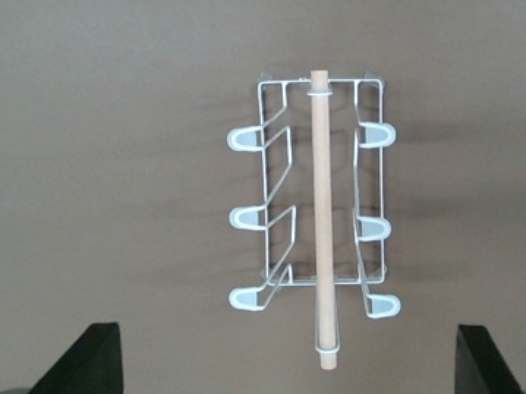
(1) how far do I still have to push forward to be even with the cup holder located at (317,218)
Report lengths in cm.
Solution: About 29.0 centimetres.
(2) What lateral correction lines the TCP up with the cup holder located at (317,218)? Report lengths in cm.
Solution: Right: 0.4 centimetres.
